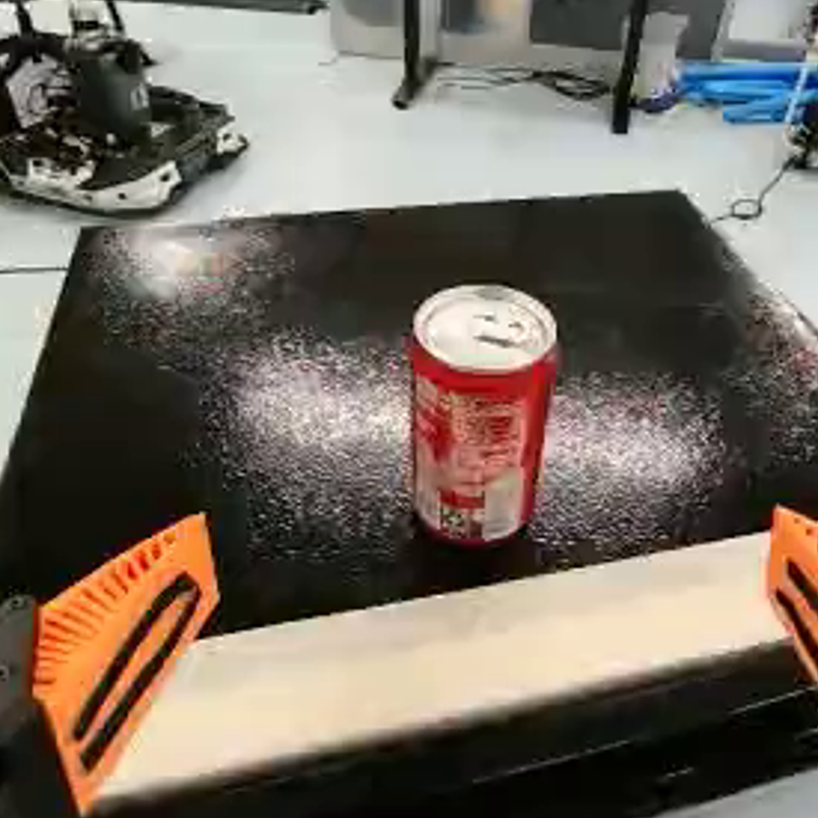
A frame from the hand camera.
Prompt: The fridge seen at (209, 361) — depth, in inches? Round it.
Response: ~16 in

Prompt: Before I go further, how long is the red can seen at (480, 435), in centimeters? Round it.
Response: ~11 cm

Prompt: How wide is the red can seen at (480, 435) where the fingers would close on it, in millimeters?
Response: ~52 mm

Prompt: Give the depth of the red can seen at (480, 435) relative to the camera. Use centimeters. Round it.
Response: ~27 cm

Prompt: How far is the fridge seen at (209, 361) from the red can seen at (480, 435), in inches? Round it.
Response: ~8 in

